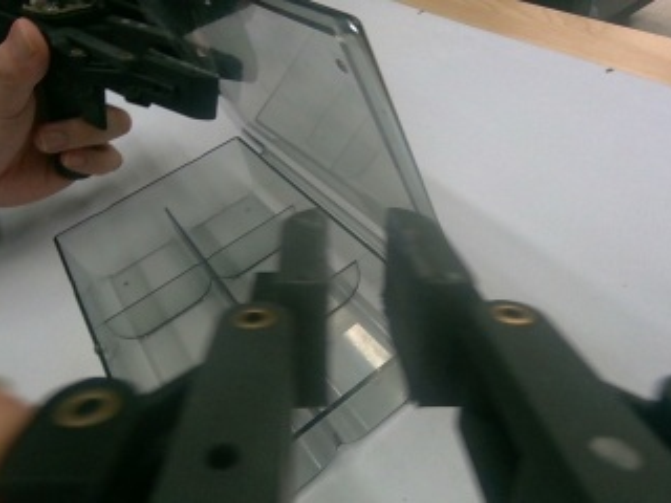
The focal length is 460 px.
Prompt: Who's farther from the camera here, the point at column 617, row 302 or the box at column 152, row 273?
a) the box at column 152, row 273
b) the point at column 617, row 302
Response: a

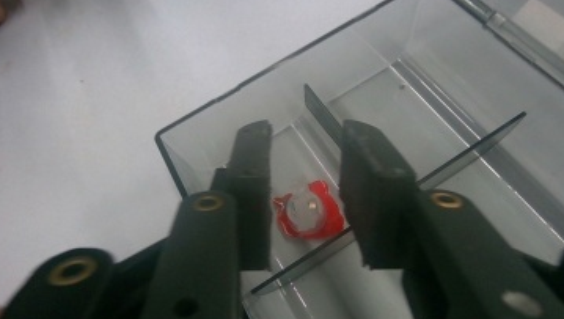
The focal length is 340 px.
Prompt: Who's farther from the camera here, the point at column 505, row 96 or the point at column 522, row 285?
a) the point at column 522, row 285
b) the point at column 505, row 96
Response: b

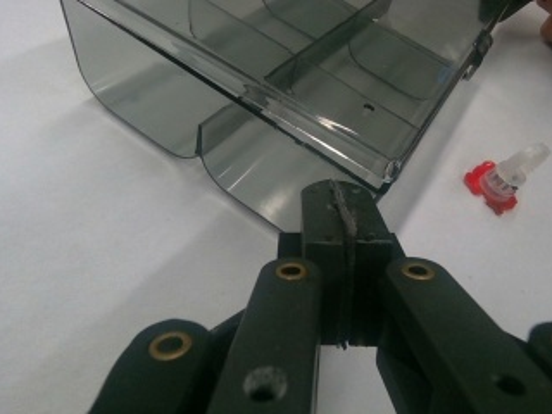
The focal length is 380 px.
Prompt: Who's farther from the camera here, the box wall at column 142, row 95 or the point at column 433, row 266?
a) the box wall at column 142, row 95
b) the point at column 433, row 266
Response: a

